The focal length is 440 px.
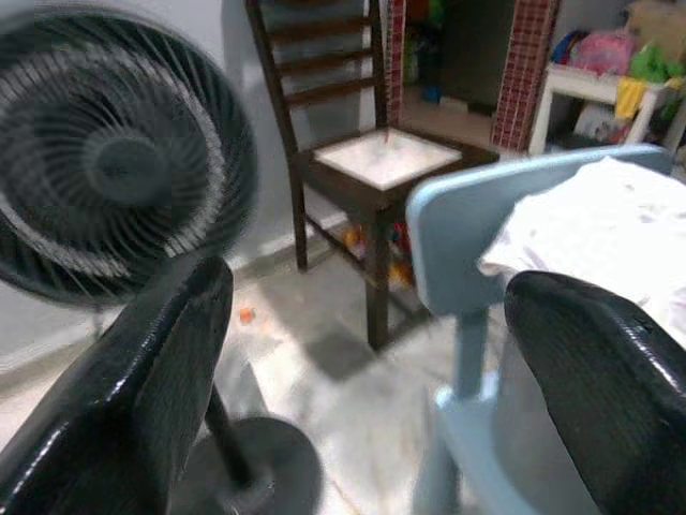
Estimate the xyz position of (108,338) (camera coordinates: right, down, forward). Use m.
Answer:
(-0.036, 0.012, 0.066)

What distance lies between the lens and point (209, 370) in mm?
89

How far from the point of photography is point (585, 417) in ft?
0.25

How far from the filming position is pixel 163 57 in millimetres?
389

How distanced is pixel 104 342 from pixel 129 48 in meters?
0.40

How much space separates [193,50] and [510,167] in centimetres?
38.6

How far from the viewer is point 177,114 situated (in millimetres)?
410

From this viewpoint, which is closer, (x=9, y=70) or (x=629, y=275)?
(x=9, y=70)

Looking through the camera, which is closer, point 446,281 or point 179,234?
point 179,234

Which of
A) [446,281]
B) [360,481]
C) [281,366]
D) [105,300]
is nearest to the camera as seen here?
[105,300]

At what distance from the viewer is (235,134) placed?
1.452 feet

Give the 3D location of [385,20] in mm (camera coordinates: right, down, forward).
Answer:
(119, -697, 1268)

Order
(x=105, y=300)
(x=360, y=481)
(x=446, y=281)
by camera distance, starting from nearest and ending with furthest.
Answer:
(x=105, y=300)
(x=446, y=281)
(x=360, y=481)

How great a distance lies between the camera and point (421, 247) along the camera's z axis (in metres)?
0.53

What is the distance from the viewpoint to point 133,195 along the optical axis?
39.9cm

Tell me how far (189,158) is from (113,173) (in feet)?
0.24

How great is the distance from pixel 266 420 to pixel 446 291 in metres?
0.60

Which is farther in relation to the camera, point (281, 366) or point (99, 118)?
point (281, 366)

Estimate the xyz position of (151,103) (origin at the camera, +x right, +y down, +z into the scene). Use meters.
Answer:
(-0.178, -0.141, 0.395)

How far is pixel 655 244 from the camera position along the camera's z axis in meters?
0.44

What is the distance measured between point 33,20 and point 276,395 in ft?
2.91

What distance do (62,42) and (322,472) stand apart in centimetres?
84.6

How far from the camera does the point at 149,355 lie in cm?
6.2
